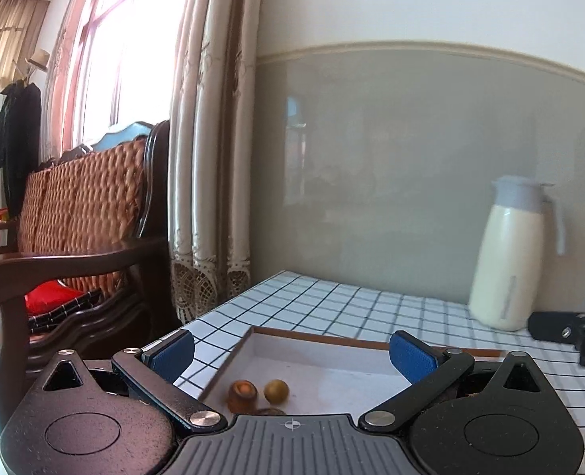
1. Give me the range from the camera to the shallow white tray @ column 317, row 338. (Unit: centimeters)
33.2 cm or so.
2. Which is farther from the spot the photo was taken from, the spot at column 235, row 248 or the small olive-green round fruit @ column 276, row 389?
I'd go with the spot at column 235, row 248.
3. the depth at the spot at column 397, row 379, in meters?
About 0.310 m from the camera.
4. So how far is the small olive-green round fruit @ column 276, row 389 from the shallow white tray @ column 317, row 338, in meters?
They're about 0.087 m apart.
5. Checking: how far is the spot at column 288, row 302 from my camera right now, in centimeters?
Roughly 53.6 cm.
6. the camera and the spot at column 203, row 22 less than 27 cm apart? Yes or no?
No.
